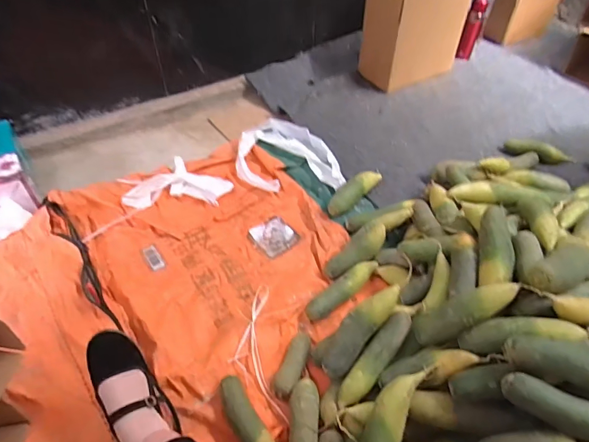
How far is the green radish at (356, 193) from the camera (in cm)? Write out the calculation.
Edges: (329, 216), (377, 172)
Physical size ≈ 18.8 cm
Size in pixels = √((377 − 329)² + (216 − 172)²) = 65 px
Focal length ≈ 430 px
Distance = focal length × physical size ÷ size in pixels = 430 × 18.8 ÷ 65 = 124.4 cm
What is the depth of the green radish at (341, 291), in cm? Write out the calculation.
Edges: (307, 316), (377, 263)
Physical size ≈ 20.7 cm
Size in pixels = √((377 − 307)² + (316 − 263)²) = 88 px
Distance = focal length × physical size ÷ size in pixels = 430 × 20.7 ÷ 88 = 101.1 cm
